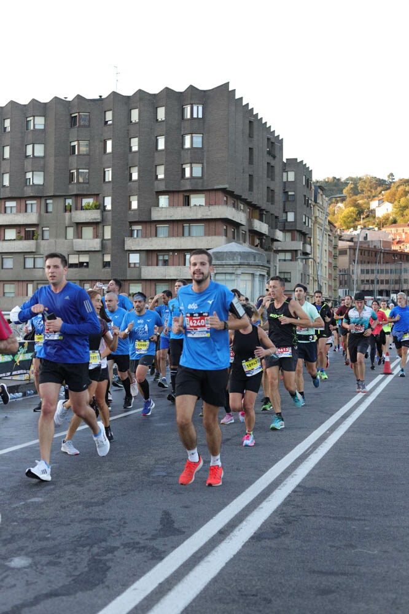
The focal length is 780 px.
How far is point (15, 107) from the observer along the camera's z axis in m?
66.4

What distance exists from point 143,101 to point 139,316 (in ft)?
175

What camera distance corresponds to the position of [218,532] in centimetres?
502

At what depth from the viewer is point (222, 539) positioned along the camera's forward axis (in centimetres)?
486

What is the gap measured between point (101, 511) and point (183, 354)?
5.35 ft

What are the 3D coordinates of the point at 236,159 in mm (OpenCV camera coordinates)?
(2581, -11824, 62500)

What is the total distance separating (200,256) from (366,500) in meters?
2.36

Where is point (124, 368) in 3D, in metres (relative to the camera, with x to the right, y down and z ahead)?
(-1.31, 1.01, 12.90)

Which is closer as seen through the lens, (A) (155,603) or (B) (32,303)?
(A) (155,603)

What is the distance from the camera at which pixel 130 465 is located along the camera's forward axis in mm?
7613

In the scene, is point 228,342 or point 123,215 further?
point 123,215

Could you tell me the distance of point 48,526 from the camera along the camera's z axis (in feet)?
17.2

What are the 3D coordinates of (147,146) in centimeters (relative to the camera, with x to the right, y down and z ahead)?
(-460, -1299, 6316)

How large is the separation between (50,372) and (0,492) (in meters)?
1.19

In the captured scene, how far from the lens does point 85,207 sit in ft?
212

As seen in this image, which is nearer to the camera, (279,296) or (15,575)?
(15,575)

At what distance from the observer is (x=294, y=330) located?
11.6 m

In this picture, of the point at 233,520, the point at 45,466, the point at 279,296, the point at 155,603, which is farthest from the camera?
the point at 279,296

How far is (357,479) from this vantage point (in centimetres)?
690

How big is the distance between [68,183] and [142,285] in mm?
10592

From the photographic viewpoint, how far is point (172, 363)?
1409cm

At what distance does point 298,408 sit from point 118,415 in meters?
2.90

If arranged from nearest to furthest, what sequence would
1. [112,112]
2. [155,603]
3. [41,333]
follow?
1. [155,603]
2. [41,333]
3. [112,112]
